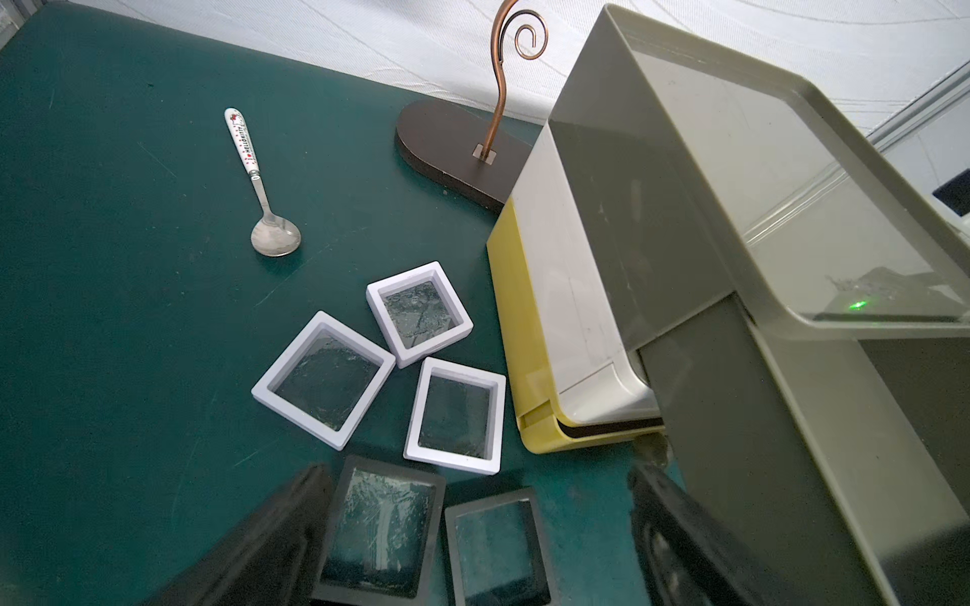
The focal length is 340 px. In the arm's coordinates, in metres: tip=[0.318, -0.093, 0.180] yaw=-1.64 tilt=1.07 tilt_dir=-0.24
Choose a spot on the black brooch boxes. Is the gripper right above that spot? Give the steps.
Black brooch boxes: at (381, 525)
Where the gripper would land: (407, 510)
Gap right in the image ≈ -0.016 m
Gap up in the image ≈ -0.007 m
Image right, in the arm's axes = (cos(yaw), sin(yaw)) = (cos(-1.64), sin(-1.64)) = (-0.069, -0.998)
Image up, in the arm's axes = (-sin(yaw), cos(yaw)) = (0.998, -0.069)
Move = gap right * image right + gap up * image up = -0.016 * (-0.069, -0.998) + (-0.007) * (0.998, -0.069) = (-0.006, 0.016) m
Target = tip + move = (0.318, -0.093) + (-0.006, 0.016) = (0.312, -0.077) m
Length of the move = sqrt((-0.006)^2 + 0.016^2) = 0.017 m
Lined up (within 0.02 m)? 0.017 < 0.02, so yes
